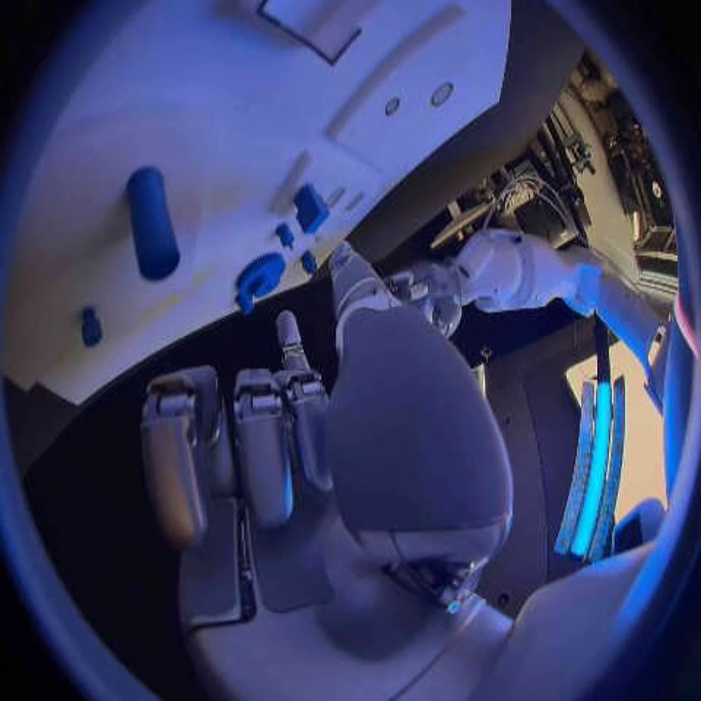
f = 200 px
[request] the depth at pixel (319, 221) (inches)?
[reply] 5.0 in
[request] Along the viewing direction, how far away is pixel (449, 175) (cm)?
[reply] 27.3 cm
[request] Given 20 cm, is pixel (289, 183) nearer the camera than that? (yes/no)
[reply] yes
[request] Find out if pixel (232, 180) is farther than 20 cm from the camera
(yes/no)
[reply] no
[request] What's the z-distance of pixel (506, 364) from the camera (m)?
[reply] 2.196 m
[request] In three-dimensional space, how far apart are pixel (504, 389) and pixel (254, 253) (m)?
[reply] 2.927 m
